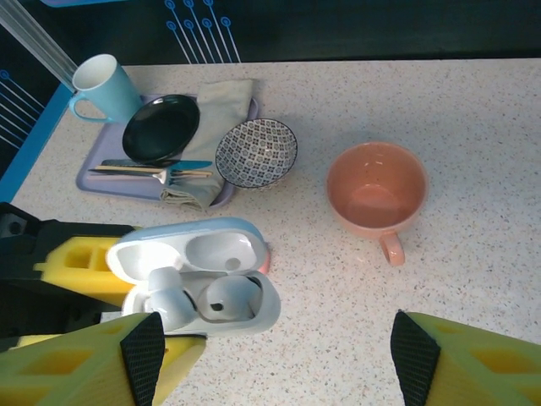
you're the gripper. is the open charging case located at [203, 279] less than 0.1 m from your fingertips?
Yes.
